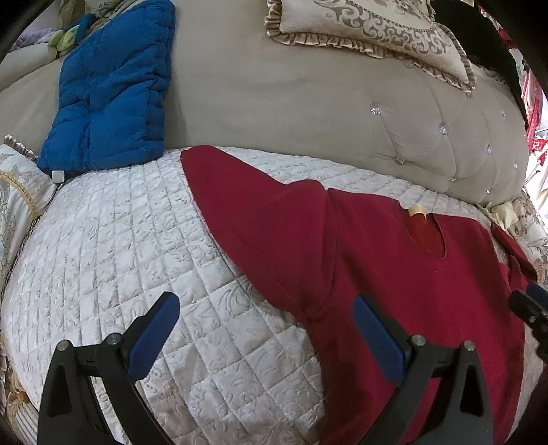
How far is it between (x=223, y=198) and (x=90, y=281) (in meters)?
0.205

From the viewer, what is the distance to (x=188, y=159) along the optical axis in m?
0.353

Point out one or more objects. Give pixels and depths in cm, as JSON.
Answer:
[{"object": "blue cushion", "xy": [113, 89], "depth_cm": 29.3}]

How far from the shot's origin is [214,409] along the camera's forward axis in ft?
0.373

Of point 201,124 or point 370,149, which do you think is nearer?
point 370,149

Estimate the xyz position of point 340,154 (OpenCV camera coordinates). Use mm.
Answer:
(152, -158, 382)

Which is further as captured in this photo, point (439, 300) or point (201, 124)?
point (201, 124)

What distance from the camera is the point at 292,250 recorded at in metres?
0.182

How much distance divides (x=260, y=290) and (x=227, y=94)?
0.400 m

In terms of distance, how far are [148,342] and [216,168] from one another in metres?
0.292

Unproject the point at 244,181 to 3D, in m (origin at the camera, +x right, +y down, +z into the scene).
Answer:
(-0.029, -0.074, 0.292)

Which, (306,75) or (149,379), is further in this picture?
(306,75)

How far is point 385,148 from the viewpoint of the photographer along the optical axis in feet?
1.118

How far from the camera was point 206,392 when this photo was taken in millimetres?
124

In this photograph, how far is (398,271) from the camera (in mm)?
185

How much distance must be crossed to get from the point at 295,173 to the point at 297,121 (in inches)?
4.92

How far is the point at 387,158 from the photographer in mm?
355

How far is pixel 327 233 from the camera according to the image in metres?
0.192
